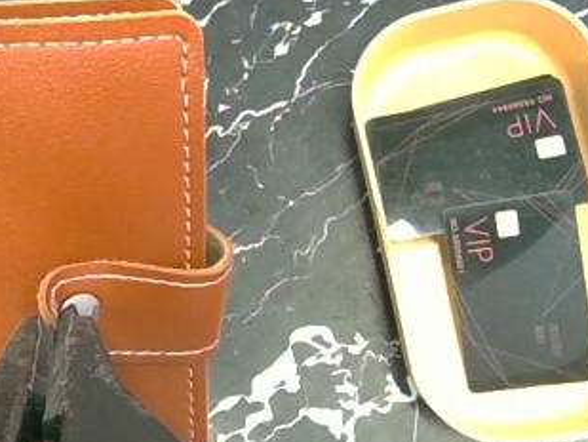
**The point at [240, 185] vs the point at [44, 300]: how much deeper into the scene is the first? A rough figure will do.**
roughly 285mm

**Quick one: depth of the point at [528, 397]? A rough figure will do.**
roughly 399mm

**What's the distance from my viewpoint to the point at [497, 393]? A rough figure will do.**
roughly 400mm

**Estimate the distance between the camera and the point at [579, 200]. A rough figure will do.**
roughly 392mm

**How far does the point at [99, 288] lie from the point of view of this shot? A rough figure will do.**
roughly 144mm

**Camera-to-point at [8, 37] range? A rough figure will do.**
roughly 125mm

